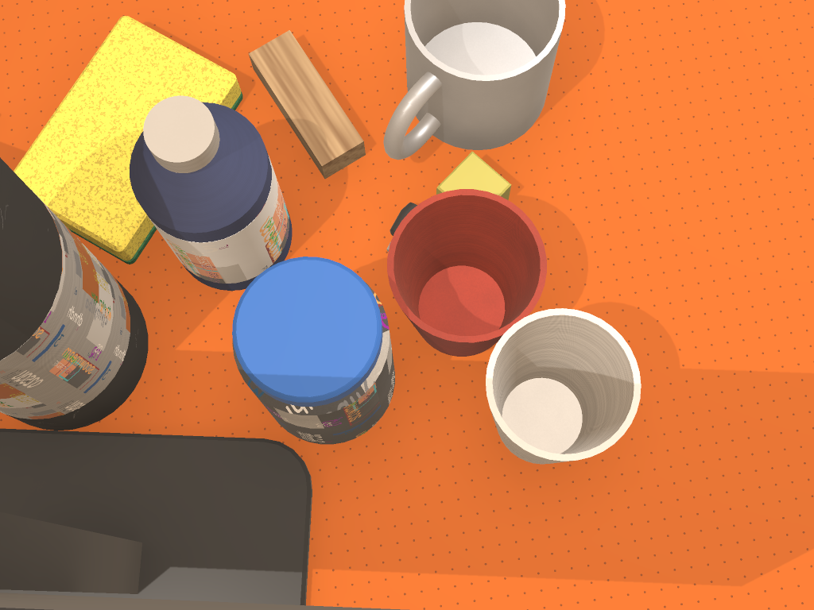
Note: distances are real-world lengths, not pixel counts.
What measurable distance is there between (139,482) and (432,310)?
173 mm

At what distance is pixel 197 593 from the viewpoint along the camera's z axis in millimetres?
595

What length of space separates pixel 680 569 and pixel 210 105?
32.3 cm

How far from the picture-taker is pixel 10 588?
0.413 metres

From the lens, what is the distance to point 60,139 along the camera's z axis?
0.635 metres

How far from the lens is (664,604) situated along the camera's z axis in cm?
60.0

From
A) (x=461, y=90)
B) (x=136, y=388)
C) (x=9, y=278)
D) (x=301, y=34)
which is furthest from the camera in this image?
(x=301, y=34)

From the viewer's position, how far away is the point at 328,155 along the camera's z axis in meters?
0.638

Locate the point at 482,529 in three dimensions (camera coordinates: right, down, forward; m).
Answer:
(0.038, 0.113, 0.610)

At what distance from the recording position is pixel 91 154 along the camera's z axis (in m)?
0.633

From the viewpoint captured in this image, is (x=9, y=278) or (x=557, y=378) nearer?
(x=9, y=278)

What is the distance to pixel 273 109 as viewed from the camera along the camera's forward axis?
0.667 m

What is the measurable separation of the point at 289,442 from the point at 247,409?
1.11 inches

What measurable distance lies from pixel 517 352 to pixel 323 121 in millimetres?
173

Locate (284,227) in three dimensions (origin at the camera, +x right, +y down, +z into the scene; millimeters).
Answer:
(-63, -40, 619)

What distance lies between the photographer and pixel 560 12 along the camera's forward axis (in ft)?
1.902

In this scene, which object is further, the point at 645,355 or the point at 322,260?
the point at 645,355
